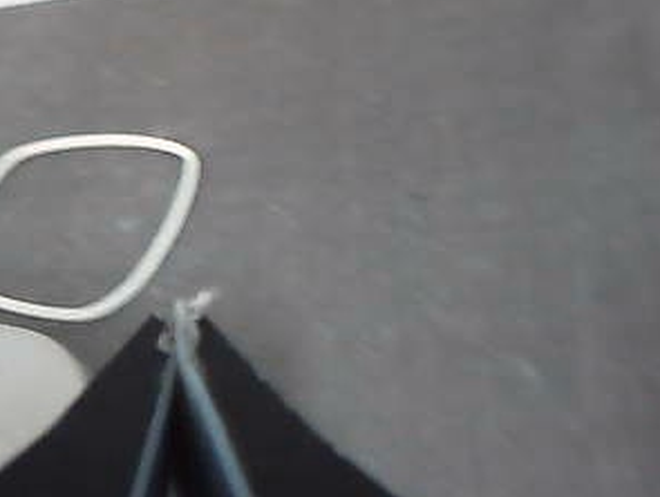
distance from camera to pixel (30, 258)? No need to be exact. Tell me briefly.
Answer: The camera sees pixel (30, 258) at a depth of 628 millimetres.
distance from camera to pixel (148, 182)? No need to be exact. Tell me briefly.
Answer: The camera sees pixel (148, 182) at a depth of 658 millimetres.
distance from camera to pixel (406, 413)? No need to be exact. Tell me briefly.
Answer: The camera sees pixel (406, 413) at a depth of 538 millimetres.
